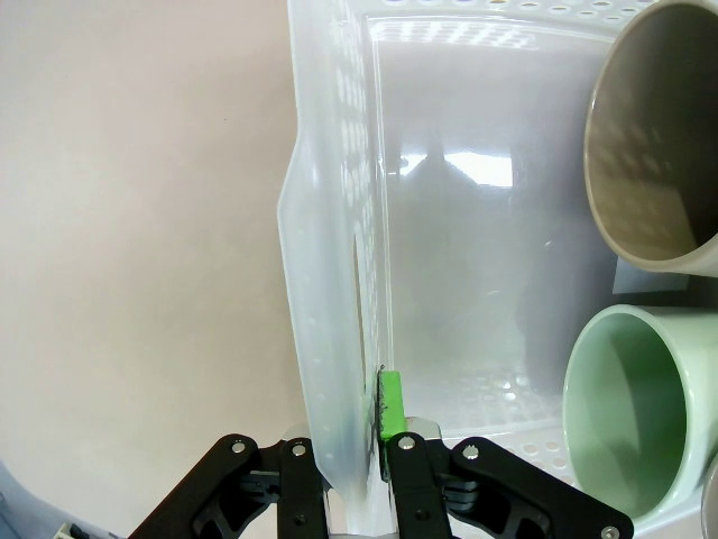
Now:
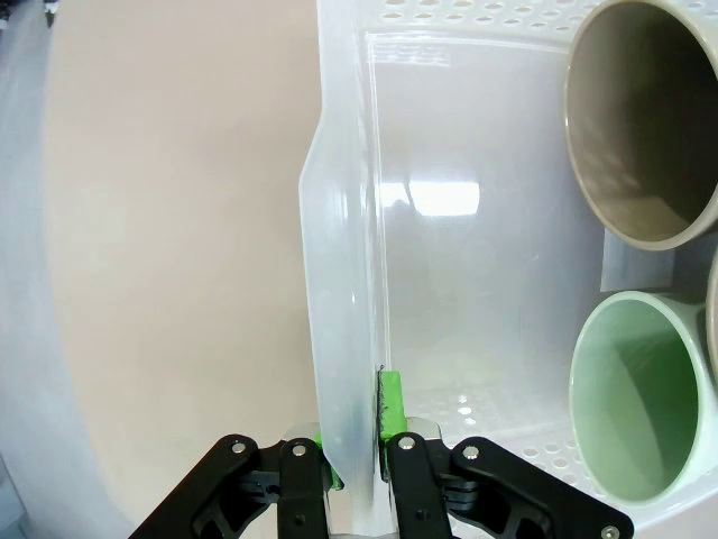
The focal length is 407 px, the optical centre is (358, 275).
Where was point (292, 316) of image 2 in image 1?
[54, 291]
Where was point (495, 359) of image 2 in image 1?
[225, 332]
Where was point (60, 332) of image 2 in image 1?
out of view
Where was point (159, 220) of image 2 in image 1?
out of view
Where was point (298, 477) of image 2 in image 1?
on the gripper
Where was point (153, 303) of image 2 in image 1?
out of view
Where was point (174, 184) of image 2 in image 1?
out of view
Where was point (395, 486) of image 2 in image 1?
on the gripper
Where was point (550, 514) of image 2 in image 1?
on the gripper
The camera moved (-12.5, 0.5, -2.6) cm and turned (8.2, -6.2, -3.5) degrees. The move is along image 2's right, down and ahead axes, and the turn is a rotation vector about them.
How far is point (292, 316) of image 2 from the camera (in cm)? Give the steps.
Match in image 1: (54, 291)
Lens distortion: too large to triangulate
Depth ≈ 24.4 cm
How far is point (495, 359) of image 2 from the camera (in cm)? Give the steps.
Match in image 1: (225, 332)
Lens distortion: too large to triangulate
Depth ≈ 22.0 cm
